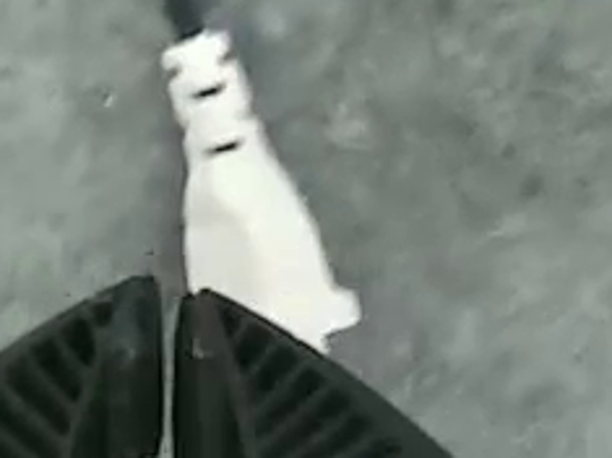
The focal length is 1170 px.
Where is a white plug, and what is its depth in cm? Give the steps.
Location: (251, 232)
Edges: (186, 227), (289, 177)
Apparent span = √((289 − 186)² + (227 − 177)²) = 114 px
Real span ≈ 1.5 cm
Depth = focal length × real span ÷ apparent span = 1170 × 1.5 ÷ 114 = 15.4 cm
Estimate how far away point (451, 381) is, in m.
0.165
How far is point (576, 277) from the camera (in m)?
0.168
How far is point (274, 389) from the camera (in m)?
0.112
